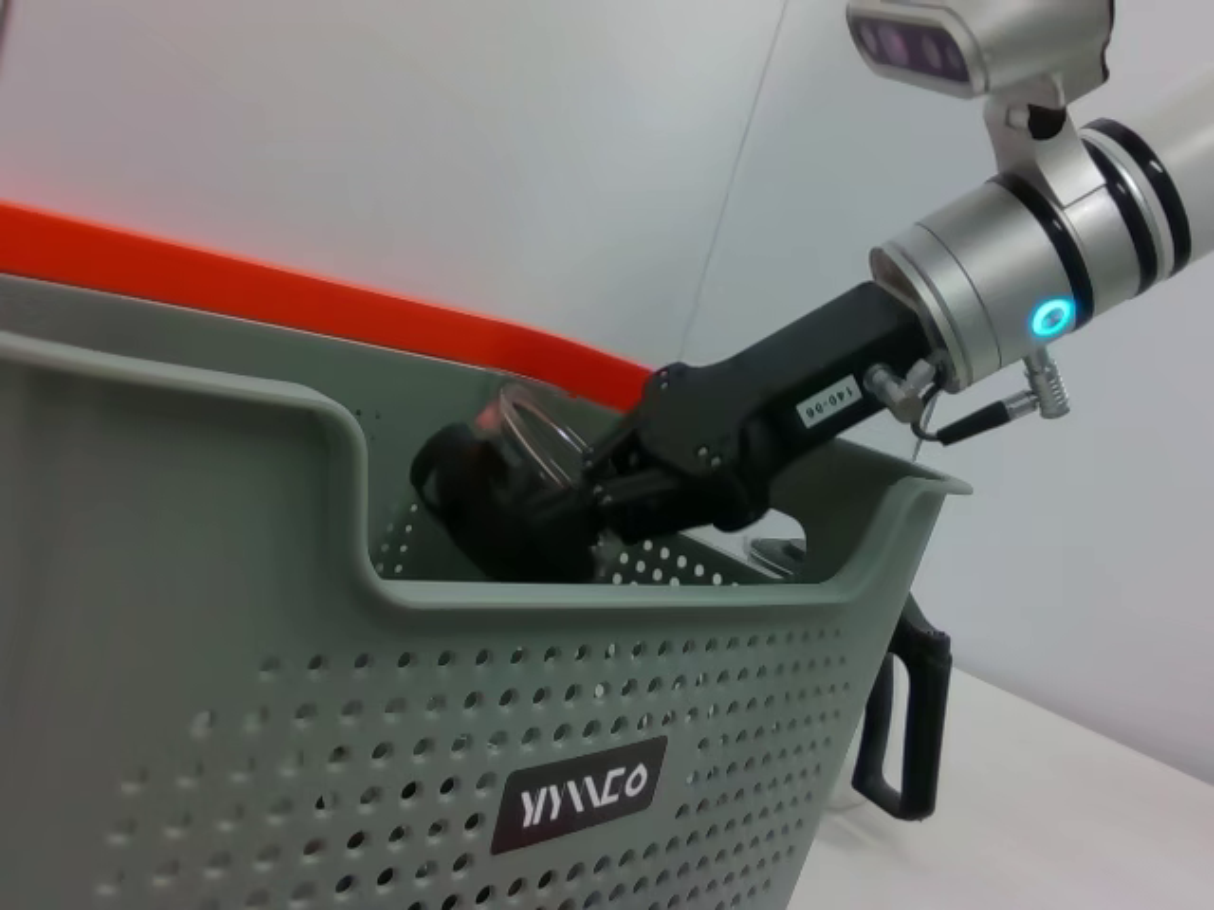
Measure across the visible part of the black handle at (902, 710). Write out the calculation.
True size ≈ 10.3 cm
Edge pixels: (891, 814), (915, 602)
Size in pixels = √((915 − 891)² + (814 − 602)²) = 213 px
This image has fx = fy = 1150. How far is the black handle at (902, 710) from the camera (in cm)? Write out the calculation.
Distance from the camera = focal length × true size ÷ size in pixels = 1150 × 10.3 ÷ 213 = 55.6 cm
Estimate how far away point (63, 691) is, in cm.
19.1
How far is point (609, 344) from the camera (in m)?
0.64
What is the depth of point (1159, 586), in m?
0.89
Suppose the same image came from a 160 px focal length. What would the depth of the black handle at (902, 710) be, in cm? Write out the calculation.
Distance from the camera = focal length × true size ÷ size in pixels = 160 × 10.3 ÷ 213 = 7.7 cm
